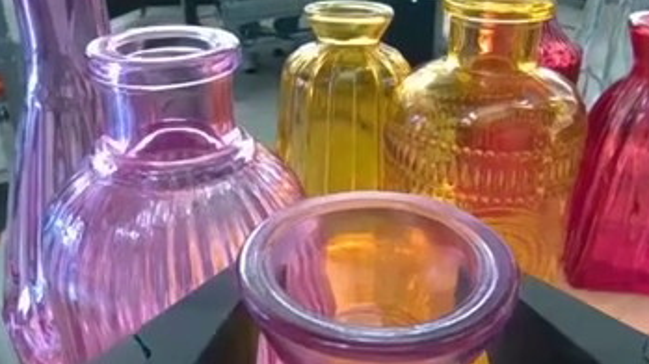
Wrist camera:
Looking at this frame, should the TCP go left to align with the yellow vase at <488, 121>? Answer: No
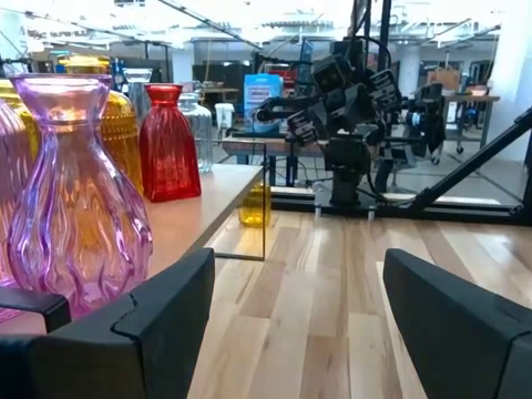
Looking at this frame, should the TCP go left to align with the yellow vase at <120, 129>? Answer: Yes
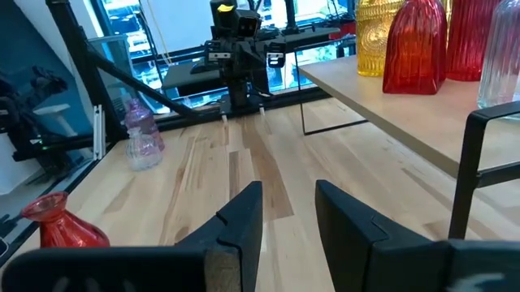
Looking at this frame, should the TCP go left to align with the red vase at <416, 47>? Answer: No
